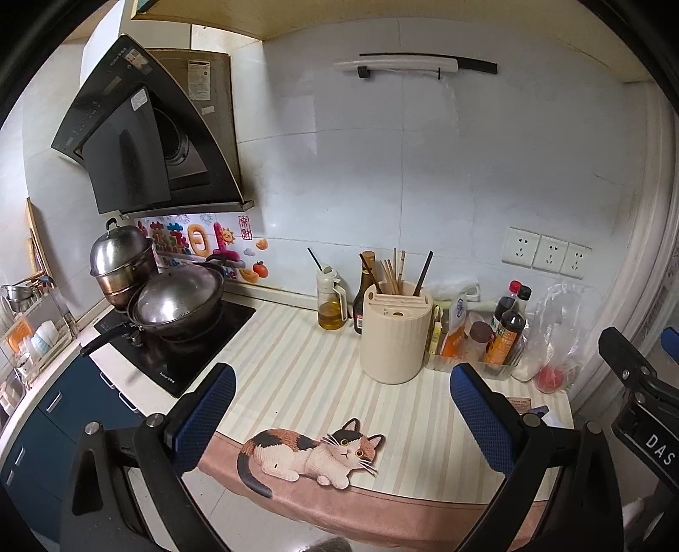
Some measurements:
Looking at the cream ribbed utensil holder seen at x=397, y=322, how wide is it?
14cm.
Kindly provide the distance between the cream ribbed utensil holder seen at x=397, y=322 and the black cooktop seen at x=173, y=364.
61cm.
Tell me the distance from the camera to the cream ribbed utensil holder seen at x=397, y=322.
47cm.
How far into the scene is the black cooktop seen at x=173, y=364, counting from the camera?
60cm.
